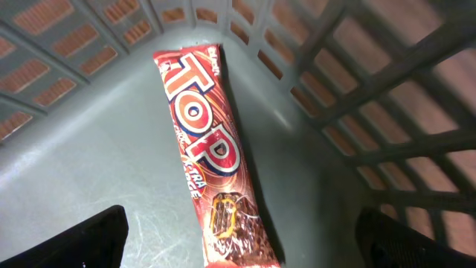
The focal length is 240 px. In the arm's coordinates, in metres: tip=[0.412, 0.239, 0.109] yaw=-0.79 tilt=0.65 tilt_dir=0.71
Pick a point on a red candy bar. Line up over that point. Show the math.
Red candy bar: pixel (236, 246)
Spot straight below the gripper: (232, 203)
Error right in the image ≈ 0.003 m
Error up in the image ≈ -0.028 m
Image right, in the arm's axes = (cos(yaw), sin(yaw)) = (cos(-0.79), sin(-0.79)) = (0.704, -0.710)
Image up, in the arm's axes = (-sin(yaw), cos(yaw)) = (0.710, 0.704)
Move = error right × image right + error up × image up = 0.003 × (0.704, -0.710) + (-0.028) × (0.710, 0.704) = (-0.018, -0.022) m
New position = tip + move = (0.412, 0.239) + (-0.018, -0.022) = (0.394, 0.217) m
Distance to move = √((-0.018)² + (-0.022)²) = 0.028 m
Lined up before the move (within 0.02 m)? 0.028 ≥ 0.02, so no
